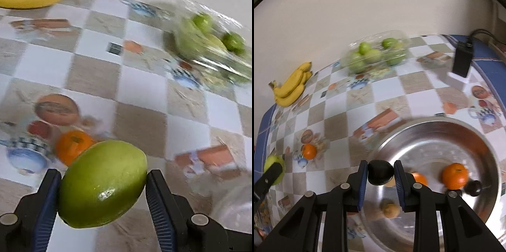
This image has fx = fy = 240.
what is distance of the tablecloth at (28, 57) to the camera
1. 148 mm 2. 283 mm
2.

Need to know the nearer one: the green fruit at (103, 183) or the spot at (204, 219).
1. the green fruit at (103, 183) 2. the spot at (204, 219)
2.

From the camera's point of view, is the spot at (77, 59) or the spot at (88, 132) farther away?
1. the spot at (77, 59) 2. the spot at (88, 132)
1.

Depth to the spot at (116, 109), please.
1. 283 mm 2. 189 mm
1.

If you measured straight from the green fruit at (103, 183) to the spot at (118, 61) with a ruler, what would you get?
1. 146 mm 2. 249 mm
2.

How far back from the lens is the spot at (246, 241)?
1. 133 mm 2. 70 mm 3. 252 mm
2.

I'd like to know which is nearer the camera: the spot at (118, 61) or the spot at (72, 151).
1. the spot at (118, 61) 2. the spot at (72, 151)
2.

How far do you reckon the spot at (204, 219) is from the tablecloth at (28, 57)?
1. 566 mm 2. 1116 mm 3. 287 mm 4. 146 mm
3.

